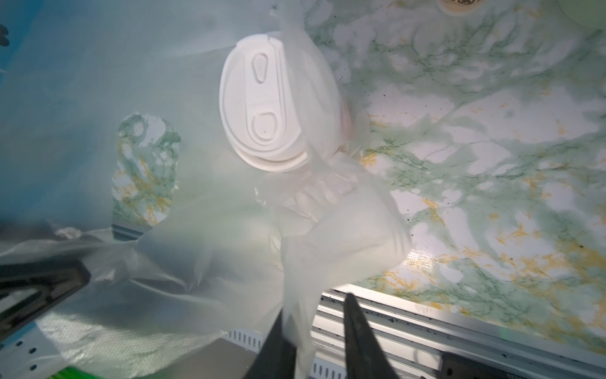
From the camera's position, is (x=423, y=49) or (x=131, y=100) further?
(x=131, y=100)

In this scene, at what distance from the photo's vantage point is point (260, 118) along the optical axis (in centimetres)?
14.1

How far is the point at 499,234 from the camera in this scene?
258 millimetres

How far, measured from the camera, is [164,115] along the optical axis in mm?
397

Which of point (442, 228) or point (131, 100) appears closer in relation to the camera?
point (442, 228)

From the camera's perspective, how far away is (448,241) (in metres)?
0.28

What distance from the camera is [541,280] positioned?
0.25 metres

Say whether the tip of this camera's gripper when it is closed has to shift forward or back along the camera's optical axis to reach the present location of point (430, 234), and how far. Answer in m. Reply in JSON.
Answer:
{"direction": "forward", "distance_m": 0.186}

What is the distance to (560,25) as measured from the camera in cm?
22.5

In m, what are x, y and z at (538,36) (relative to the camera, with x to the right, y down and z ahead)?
(0.246, -0.153, 0.231)

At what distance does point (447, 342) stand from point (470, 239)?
0.14m

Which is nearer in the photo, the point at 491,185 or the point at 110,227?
the point at 491,185

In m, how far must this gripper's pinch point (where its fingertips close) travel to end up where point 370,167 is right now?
0.23

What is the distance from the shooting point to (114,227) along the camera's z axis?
470 millimetres

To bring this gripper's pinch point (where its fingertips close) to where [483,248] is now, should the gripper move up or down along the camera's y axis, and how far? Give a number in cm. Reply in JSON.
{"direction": "down", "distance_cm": 2.3}

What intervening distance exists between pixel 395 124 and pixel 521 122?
136 mm

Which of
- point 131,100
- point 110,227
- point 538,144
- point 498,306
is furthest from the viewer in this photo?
point 110,227

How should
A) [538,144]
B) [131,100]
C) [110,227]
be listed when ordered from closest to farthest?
[538,144] < [131,100] < [110,227]

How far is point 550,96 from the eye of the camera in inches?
9.17

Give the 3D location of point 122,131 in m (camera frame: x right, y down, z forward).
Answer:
(-0.396, -0.103, 0.434)

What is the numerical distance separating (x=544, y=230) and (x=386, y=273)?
7.32 inches

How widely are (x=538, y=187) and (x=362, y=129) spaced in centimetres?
21.1

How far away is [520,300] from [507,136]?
187mm

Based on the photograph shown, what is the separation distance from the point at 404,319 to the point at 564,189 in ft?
0.78

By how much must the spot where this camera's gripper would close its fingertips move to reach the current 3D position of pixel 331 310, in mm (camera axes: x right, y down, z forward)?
(25, 132, 236)

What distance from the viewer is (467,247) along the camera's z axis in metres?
0.27

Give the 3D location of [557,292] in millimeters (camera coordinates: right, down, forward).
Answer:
(284, 118, 246)
